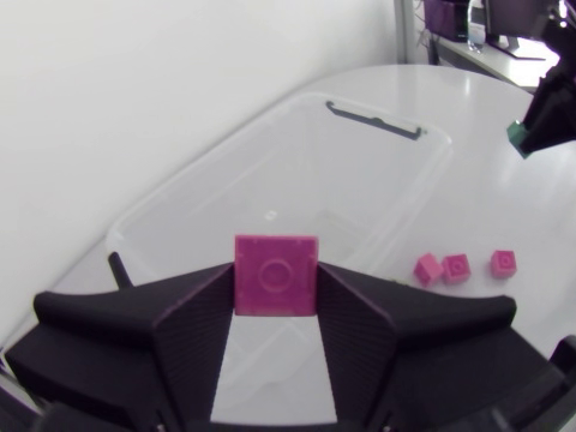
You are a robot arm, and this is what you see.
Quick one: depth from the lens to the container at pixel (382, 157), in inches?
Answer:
11.7in
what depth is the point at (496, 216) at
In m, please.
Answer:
0.333m
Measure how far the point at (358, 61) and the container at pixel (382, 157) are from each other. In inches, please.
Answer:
34.8in
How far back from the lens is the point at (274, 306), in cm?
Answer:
9.6cm
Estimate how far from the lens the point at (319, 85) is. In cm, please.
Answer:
72.7cm
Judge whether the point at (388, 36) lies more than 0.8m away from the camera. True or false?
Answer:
true
